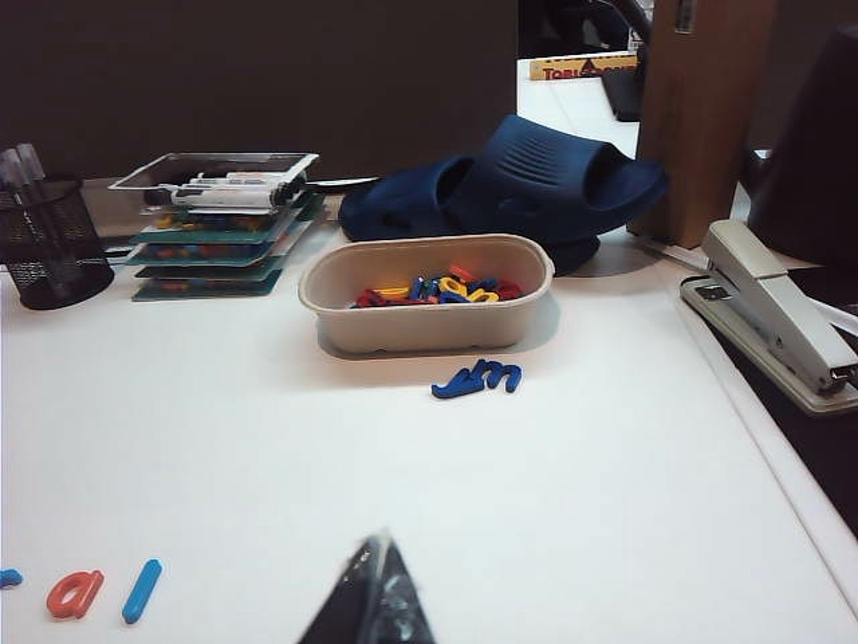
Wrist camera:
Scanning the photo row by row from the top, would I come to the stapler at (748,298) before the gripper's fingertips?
yes

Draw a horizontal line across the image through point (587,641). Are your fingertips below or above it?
above

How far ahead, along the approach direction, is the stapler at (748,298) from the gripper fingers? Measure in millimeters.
311

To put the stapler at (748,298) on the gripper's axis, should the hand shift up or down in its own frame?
down

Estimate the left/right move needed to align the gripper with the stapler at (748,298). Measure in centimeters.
right by 21.8

